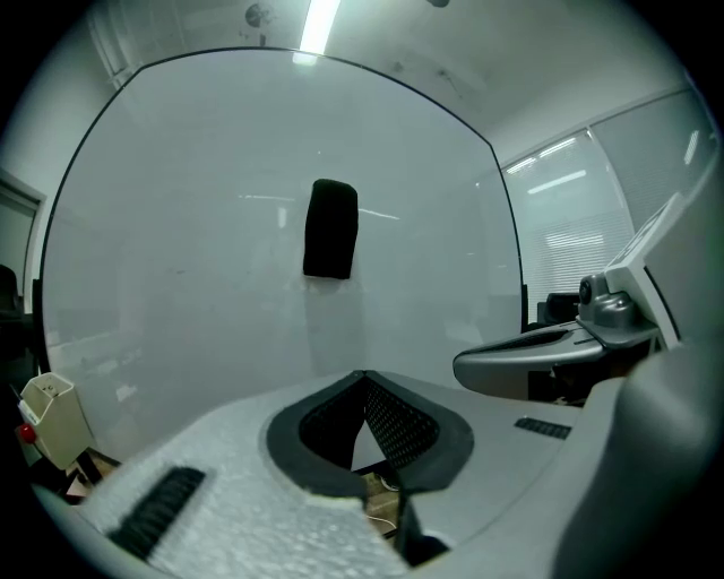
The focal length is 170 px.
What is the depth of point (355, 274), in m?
0.210
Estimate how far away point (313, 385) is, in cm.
18.1
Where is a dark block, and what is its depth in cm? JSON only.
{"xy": [332, 228], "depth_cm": 19.1}
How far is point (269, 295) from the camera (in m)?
0.169
